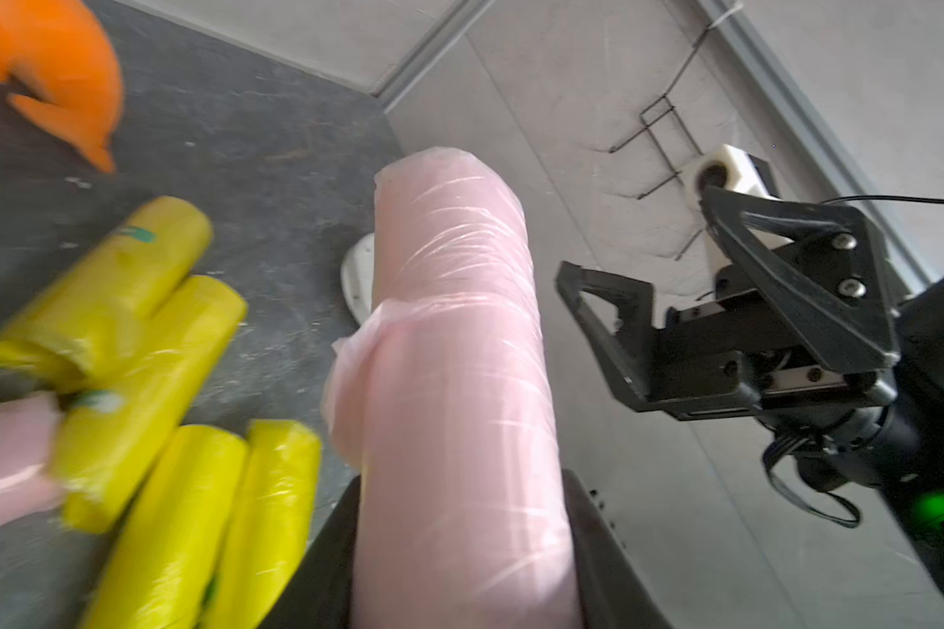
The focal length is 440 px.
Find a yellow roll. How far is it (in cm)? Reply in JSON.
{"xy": [140, 616], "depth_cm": 20.7}
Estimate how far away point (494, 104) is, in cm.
73.7
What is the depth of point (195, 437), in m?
0.26
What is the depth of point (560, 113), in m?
0.69
